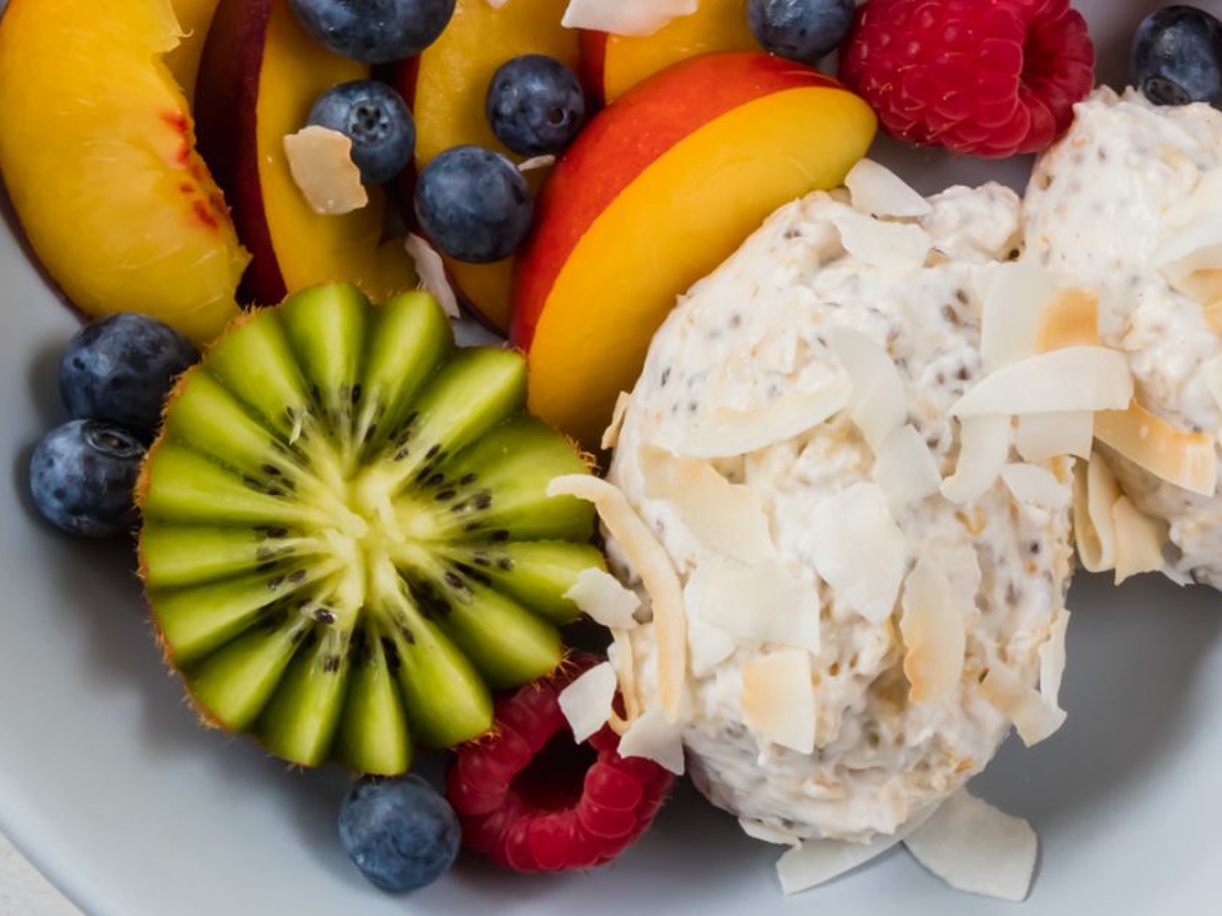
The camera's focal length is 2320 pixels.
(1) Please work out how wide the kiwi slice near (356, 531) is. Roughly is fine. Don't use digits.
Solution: Forty-seven millimetres
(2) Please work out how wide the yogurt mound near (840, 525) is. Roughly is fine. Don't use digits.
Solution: Forty-two millimetres
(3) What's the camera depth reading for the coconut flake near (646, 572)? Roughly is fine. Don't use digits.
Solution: Two hundred seventeen millimetres
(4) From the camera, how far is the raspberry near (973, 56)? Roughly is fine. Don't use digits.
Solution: Two hundred twenty-five millimetres
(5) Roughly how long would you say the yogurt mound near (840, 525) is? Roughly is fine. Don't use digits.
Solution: Fifty-nine millimetres
